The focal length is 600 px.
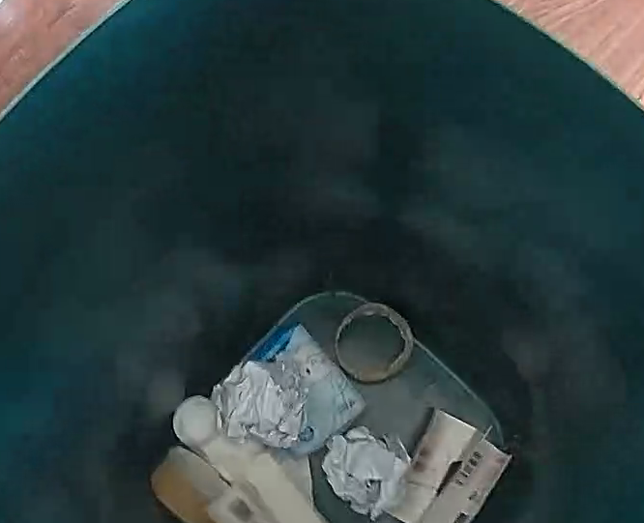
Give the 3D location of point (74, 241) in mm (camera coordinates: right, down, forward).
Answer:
(-80, -10, 185)

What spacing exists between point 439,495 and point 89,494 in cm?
20.9

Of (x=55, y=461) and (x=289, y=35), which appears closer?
(x=289, y=35)

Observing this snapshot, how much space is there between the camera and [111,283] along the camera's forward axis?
0.722ft

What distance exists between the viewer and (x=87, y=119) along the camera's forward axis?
15.3 centimetres

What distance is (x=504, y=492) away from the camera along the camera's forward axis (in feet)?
1.11

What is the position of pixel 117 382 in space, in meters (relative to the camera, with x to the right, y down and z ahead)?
(-0.099, 0.055, 0.272)

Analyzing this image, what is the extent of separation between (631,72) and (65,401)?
19.51 inches

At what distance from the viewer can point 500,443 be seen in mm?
354

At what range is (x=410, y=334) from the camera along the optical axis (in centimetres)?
37.7

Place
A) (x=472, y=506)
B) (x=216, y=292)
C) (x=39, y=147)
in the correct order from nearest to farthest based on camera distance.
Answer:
(x=39, y=147) → (x=216, y=292) → (x=472, y=506)

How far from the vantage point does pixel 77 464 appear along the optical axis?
0.25 meters

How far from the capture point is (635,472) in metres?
0.19

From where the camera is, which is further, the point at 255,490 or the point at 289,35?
the point at 255,490

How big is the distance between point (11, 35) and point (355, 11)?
50.6 cm

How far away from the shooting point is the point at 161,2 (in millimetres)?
143

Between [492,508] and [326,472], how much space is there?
109 millimetres
